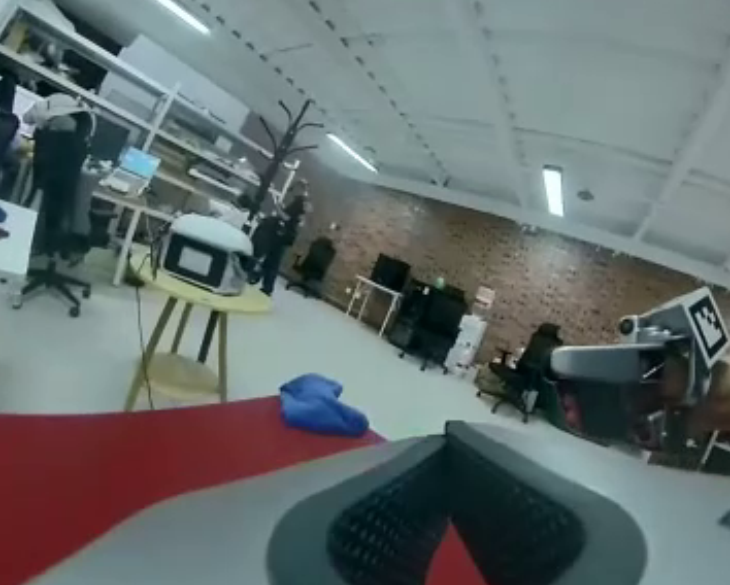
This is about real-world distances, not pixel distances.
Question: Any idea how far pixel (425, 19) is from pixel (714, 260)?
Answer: 16.0 feet

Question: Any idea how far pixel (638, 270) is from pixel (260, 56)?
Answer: 19.7 feet

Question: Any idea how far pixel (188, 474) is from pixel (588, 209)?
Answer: 15.6 feet

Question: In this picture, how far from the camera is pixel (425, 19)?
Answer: 6.3 feet

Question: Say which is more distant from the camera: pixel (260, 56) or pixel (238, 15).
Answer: pixel (260, 56)

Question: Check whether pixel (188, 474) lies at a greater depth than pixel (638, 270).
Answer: no

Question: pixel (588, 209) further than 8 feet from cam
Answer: yes

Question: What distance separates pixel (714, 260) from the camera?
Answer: 8.7 feet

